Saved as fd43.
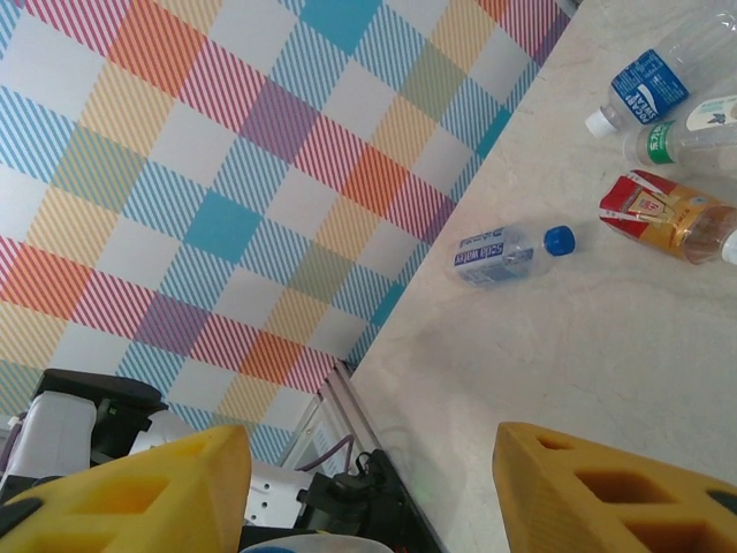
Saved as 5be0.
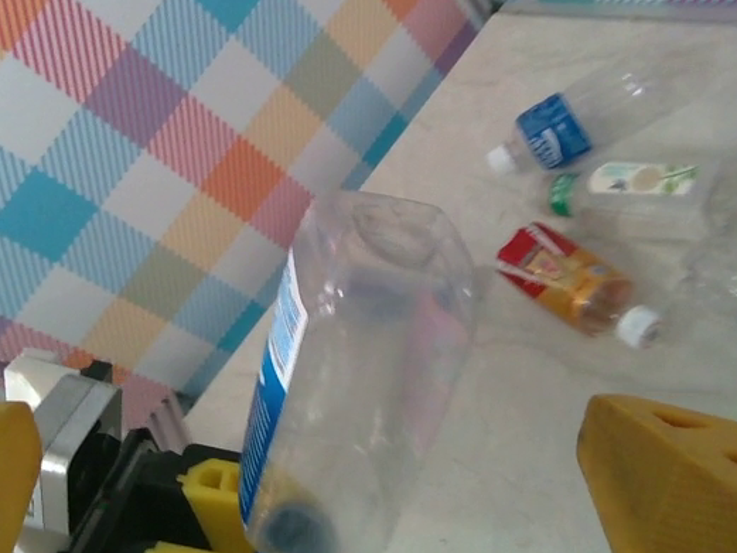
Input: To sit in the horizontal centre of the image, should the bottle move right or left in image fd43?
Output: left
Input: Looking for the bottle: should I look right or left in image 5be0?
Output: right
